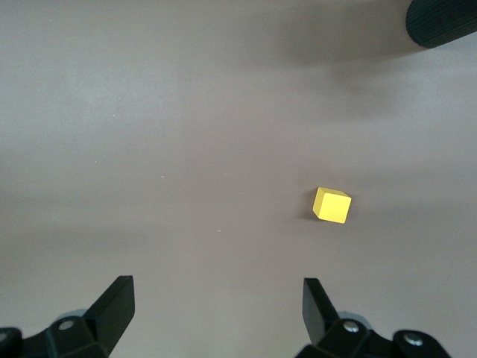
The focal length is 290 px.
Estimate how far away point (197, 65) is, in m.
0.52
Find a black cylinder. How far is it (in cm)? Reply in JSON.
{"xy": [436, 22], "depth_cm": 41.9}
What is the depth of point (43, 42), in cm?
51.2
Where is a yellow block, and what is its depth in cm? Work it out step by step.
Location: (332, 203)
Edge pixels: (314, 201), (348, 209)
Size in pixels = sqrt((348 - 314)^2 + (209 - 201)^2) = 35 px
Physical size: about 6.2 cm
Distance from the camera = focal length * physical size / size in pixels = 290 * 6.2 / 35 = 51.4 cm
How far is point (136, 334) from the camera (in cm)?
63.6
